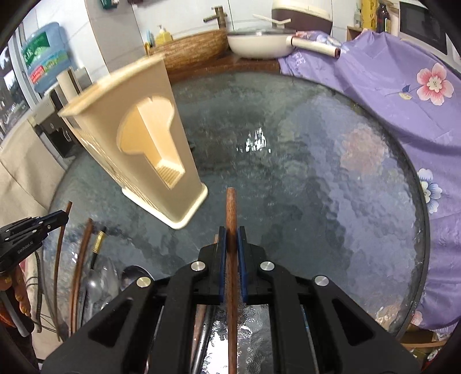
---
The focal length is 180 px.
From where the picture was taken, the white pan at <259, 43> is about 48.0 centimeters away.
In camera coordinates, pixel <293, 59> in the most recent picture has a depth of 51.4 centimeters.
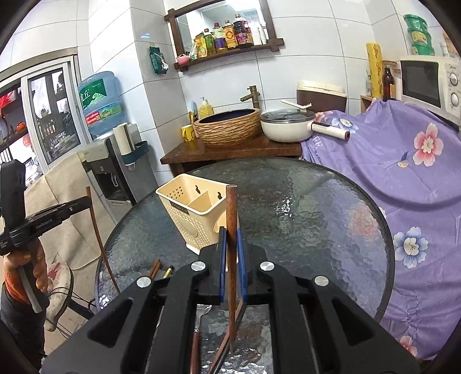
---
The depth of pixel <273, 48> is 85.0 centimeters.
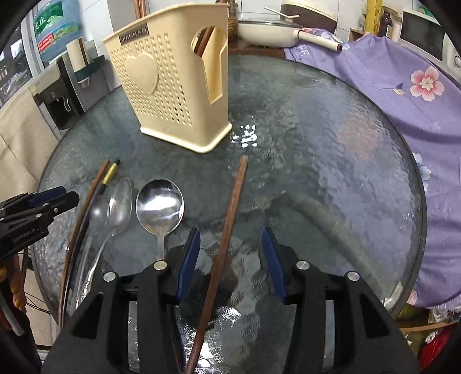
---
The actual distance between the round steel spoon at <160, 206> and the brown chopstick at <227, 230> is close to 6.0 centimeters.
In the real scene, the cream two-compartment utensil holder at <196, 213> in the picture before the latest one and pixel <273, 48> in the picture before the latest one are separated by 114.1 centimeters, point to point.
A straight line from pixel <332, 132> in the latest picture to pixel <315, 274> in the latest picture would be 21.7 centimeters long.
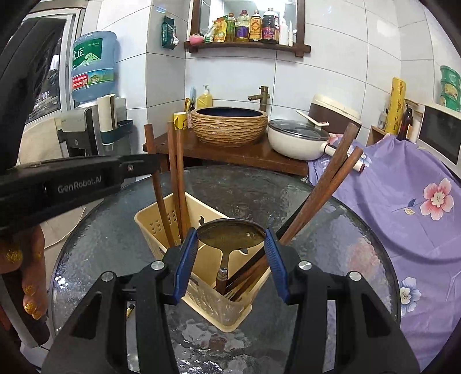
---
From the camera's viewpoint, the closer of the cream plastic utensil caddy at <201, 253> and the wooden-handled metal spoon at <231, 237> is the wooden-handled metal spoon.
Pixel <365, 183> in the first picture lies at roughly 18.2 centimeters from the camera.
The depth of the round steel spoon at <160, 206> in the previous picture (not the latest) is 13.9 centimeters.
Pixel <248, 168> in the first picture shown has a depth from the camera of 22.8 centimeters.
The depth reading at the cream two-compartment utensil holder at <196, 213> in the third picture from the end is 23.6 centimeters.
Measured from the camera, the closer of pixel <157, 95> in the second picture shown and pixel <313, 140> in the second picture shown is pixel <313, 140> in the second picture shown.
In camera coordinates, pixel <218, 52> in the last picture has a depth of 89.9 centimeters.
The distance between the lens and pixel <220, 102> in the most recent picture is 107.5 centimeters.
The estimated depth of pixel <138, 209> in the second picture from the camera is 57.6 centimeters.
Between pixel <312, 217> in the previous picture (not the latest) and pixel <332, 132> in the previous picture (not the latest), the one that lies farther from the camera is pixel <332, 132> in the previous picture (not the latest).
